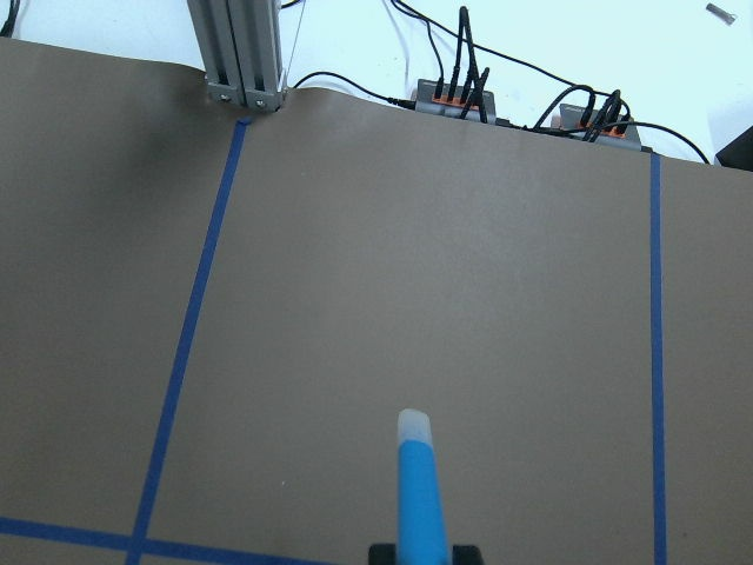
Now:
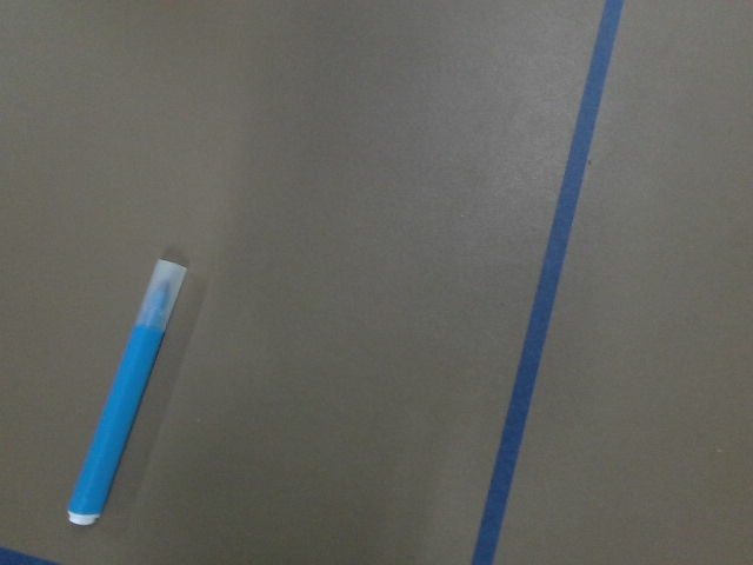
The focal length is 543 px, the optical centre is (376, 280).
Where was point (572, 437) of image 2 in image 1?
[690, 441]
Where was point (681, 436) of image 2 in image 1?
[747, 433]
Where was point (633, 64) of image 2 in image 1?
[673, 218]
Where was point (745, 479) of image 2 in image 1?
out of view
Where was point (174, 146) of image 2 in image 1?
[420, 286]
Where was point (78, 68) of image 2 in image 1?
[347, 240]
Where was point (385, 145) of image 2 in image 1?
[547, 276]
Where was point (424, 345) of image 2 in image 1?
[596, 396]
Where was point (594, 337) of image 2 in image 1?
[689, 380]
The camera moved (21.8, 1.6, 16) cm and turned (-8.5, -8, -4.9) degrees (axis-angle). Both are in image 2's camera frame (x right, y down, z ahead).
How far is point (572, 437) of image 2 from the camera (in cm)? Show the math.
In image 1: (690, 441)
Lens distortion: small
Corrected for the turn = (690, 441) rotated by (8.5, 8, 4.9) degrees = (773, 398)
Parallax in x = 773 - 572 = 201 px
Pixels from centre = 773 - 376 = 397 px
Depth = (focal length * move right - pixels from centre * move ahead) / parallax = (543 * 21.8 - 397 * 16) / 201 = (11837.4 - 6352) / 201 = 5485.4 / 201 = 27.3 cm
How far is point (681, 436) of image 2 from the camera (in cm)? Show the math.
In image 1: (747, 433)
Lens distortion: small
Corrected for the turn = (747, 433) rotated by (8.5, 8, 4.9) degrees = (841, 397)
Parallax in x = 841 - 681 = 160 px
Pixels from centre = 841 - 376 = 465 px
Depth = (focal length * move right - pixels from centre * move ahead) / parallax = (543 * 21.8 - 465 * 16) / 160 = (11837.4 - 7440) / 160 = 4397.4 / 160 = 27.5 cm
